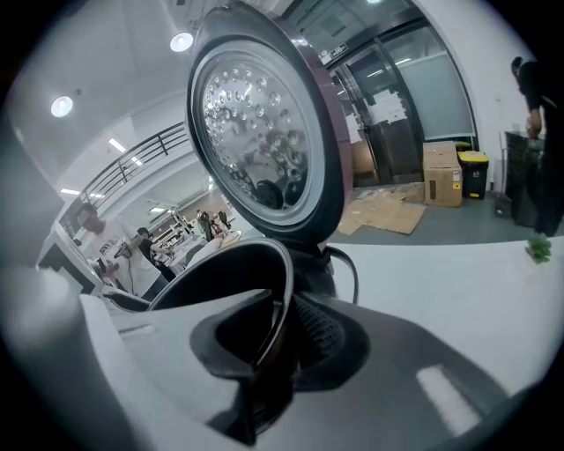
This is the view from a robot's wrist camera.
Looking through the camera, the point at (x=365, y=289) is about 26.4 cm away.
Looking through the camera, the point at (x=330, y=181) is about 9.9 cm away.
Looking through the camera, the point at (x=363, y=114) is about 174.5 cm away.
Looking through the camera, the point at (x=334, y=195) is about 10.4 cm away.
